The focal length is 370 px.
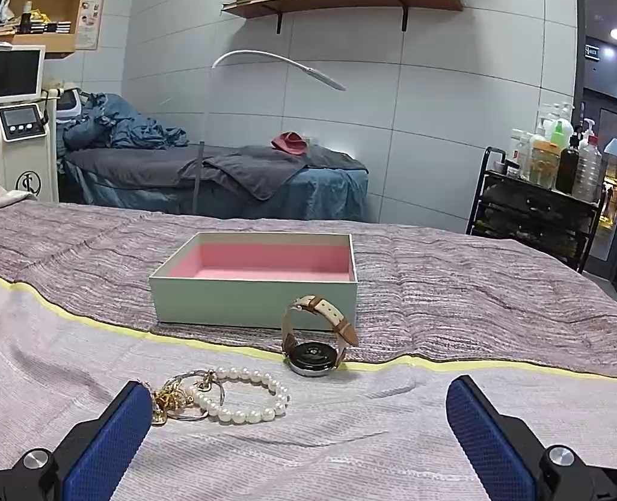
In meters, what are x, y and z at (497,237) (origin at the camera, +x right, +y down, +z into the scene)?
(0.502, -0.042, 0.894)

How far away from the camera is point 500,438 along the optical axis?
0.237 feet

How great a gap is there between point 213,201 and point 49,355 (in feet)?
2.85

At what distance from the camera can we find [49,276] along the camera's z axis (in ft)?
1.30

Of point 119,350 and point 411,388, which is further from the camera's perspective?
point 119,350

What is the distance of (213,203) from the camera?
1096 millimetres

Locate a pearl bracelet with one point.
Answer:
(246, 397)

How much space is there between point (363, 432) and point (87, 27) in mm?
3154

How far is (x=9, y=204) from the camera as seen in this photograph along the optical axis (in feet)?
2.25

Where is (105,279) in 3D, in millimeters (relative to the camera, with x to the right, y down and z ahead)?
(-258, 33, 419)

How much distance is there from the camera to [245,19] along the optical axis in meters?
1.75

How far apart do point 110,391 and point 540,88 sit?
1.51m

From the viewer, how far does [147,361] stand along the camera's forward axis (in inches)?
10.88

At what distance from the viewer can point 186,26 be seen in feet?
6.58

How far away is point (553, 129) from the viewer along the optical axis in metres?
0.85

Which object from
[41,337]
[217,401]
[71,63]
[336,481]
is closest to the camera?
[336,481]

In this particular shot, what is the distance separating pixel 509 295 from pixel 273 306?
12.37 inches

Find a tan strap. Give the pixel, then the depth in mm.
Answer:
(326, 309), 268 mm

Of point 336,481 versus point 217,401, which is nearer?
point 336,481
